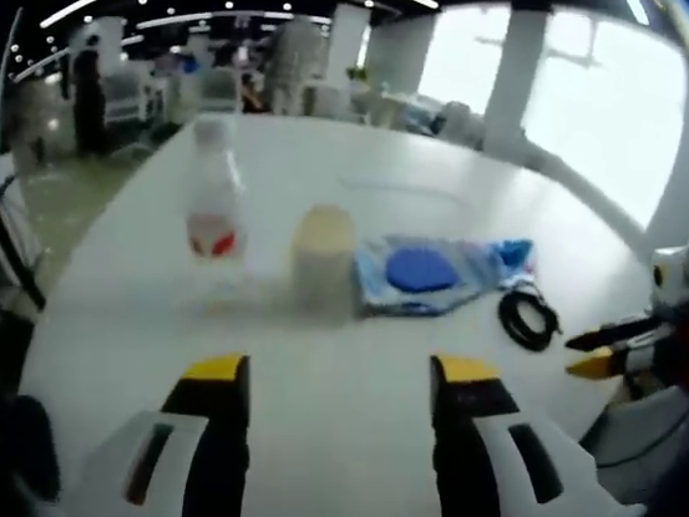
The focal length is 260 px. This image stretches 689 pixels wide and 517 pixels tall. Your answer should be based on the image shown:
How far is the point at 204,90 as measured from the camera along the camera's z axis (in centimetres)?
178.7

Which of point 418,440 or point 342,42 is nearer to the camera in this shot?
point 418,440

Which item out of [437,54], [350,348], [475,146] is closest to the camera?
[350,348]

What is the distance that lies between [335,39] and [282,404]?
553.6 centimetres

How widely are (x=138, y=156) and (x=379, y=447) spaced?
3082 millimetres

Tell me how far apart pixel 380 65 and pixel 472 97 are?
2.505 m

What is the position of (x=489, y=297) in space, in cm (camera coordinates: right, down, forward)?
(20.4, 5.6, 33.1)

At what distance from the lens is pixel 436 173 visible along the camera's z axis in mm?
696

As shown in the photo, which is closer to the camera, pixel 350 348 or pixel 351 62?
pixel 350 348

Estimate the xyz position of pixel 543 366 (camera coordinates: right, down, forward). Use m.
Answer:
(0.256, 0.141, 0.246)

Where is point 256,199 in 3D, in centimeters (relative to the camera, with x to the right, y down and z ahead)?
(-14.0, -9.3, 39.7)

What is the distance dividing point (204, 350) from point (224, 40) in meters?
3.252

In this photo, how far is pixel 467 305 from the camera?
310 mm

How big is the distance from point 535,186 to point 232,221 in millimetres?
1398

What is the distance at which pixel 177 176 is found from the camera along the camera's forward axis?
1.357 feet

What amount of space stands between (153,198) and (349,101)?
2698 millimetres

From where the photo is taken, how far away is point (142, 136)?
188.4 centimetres

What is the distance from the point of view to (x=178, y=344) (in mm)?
193

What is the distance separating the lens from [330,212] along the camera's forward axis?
25.5 cm

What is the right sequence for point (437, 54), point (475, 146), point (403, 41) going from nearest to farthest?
1. point (475, 146)
2. point (437, 54)
3. point (403, 41)

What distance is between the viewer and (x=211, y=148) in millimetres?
156

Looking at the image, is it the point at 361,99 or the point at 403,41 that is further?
the point at 403,41

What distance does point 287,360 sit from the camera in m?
0.213
